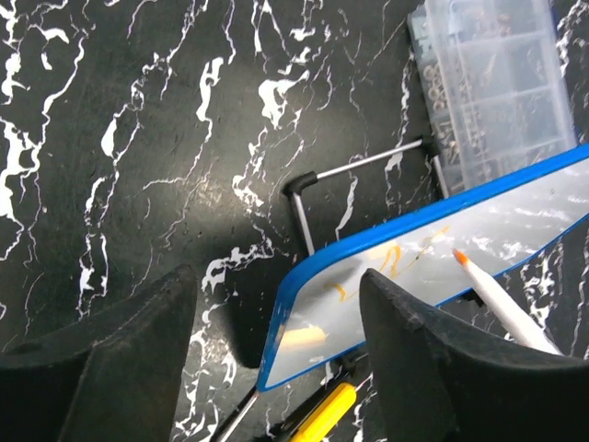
to bring the yellow cap near x=340, y=401 to the white marker near x=518, y=324, closer to camera or farther from camera?
closer
are the fingers sitting to the left of the yellow cap near x=340, y=401? True or false?
true
Where the white marker near x=518, y=324 is the reference, is the yellow cap near x=340, y=401 right or left of it in the photo?
left
Compared with the yellow cap near x=340, y=401, is the white marker near x=518, y=324 down or up in the picture?
up
